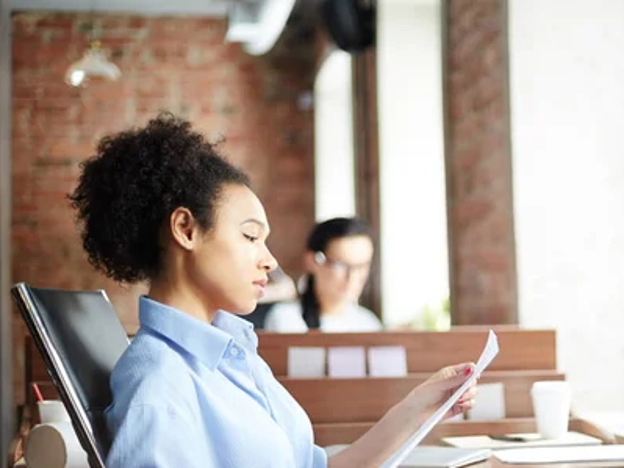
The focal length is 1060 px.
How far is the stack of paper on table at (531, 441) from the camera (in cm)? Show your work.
Endpoints: (446, 444), (595, 437)
True size ≈ 30.3 cm
Apparent size = √((595 − 446)² + (444 − 437)²) = 149 px
Depth = focal length × true size / apparent size = 1060 × 30.3 / 149 = 215.6 cm
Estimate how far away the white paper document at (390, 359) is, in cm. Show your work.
Endpoints: (367, 362), (407, 362)
True size ≈ 9.8 cm
Apparent size = 407 − 367 = 40 px
Depth = focal length × true size / apparent size = 1060 × 9.8 / 40 = 259.7 cm
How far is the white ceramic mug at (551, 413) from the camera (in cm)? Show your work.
Endpoints: (551, 380), (551, 439)
True size ≈ 12.1 cm
Apparent size = 439 − 380 = 59 px
Depth = focal length × true size / apparent size = 1060 × 12.1 / 59 = 217.4 cm
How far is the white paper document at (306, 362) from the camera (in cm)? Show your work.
Endpoints: (287, 362), (325, 362)
True size ≈ 9.4 cm
Apparent size = 325 − 287 = 38 px
Depth = focal length × true size / apparent size = 1060 × 9.4 / 38 = 262.2 cm
